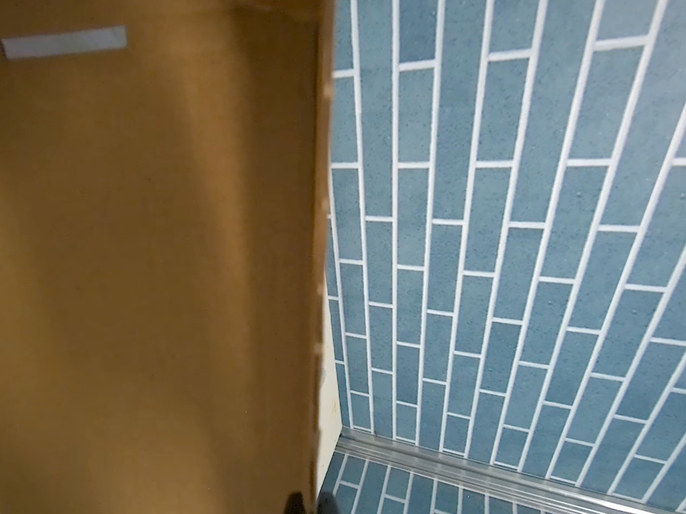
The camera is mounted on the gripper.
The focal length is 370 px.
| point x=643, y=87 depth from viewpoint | 367 mm |
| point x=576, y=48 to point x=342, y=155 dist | 234 mm |
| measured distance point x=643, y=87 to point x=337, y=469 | 655 mm |
